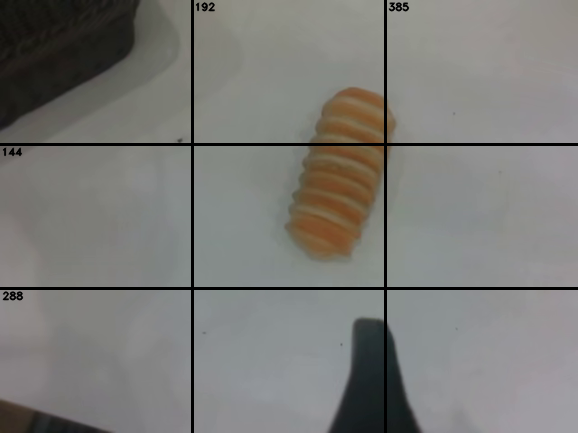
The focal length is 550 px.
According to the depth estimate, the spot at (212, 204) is 464 mm from the camera.
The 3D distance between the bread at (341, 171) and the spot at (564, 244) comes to 183 mm.
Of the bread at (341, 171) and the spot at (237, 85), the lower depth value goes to the bread at (341, 171).
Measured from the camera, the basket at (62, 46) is 452 mm away.
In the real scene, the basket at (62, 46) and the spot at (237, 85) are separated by 148 mm, point to point.
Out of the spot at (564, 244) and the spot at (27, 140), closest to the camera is the spot at (564, 244).
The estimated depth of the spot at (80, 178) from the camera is 482 mm.
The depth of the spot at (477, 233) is 439 mm.
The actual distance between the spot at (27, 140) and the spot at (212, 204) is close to 184 mm.
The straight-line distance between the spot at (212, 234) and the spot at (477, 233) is 213 mm.
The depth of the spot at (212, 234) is 455 mm.
